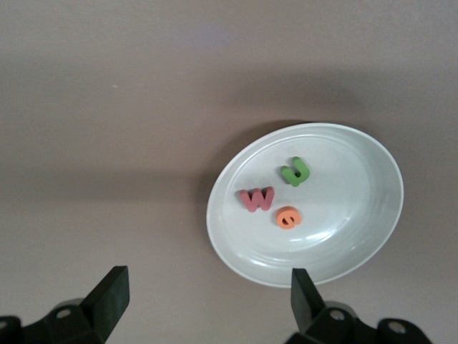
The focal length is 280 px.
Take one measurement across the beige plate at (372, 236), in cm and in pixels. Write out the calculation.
Actual size ≈ 19.6 cm
Edges: (209, 237), (400, 173)
Apparent size = √((400 − 209)² + (237 − 173)²) = 201 px
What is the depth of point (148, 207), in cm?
29.5
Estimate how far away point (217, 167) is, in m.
0.278
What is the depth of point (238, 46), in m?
0.230
